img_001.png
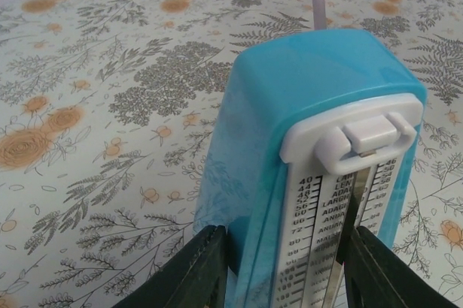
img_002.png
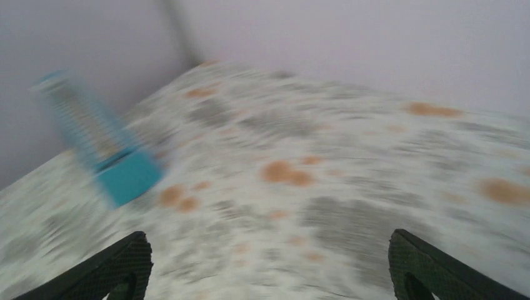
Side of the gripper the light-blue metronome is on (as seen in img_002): left
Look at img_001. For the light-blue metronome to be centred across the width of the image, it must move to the left.
